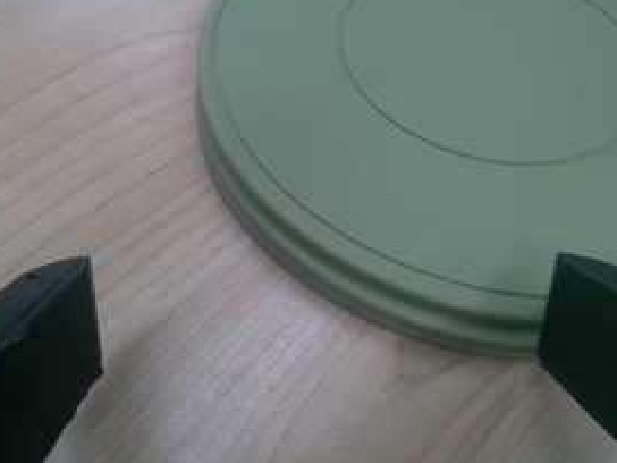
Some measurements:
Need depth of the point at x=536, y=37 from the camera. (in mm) 131 mm
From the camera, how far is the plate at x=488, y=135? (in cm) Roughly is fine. 11 cm
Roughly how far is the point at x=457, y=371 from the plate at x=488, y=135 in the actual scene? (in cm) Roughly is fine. 5 cm
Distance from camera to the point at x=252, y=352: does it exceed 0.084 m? yes
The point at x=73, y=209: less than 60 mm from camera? no
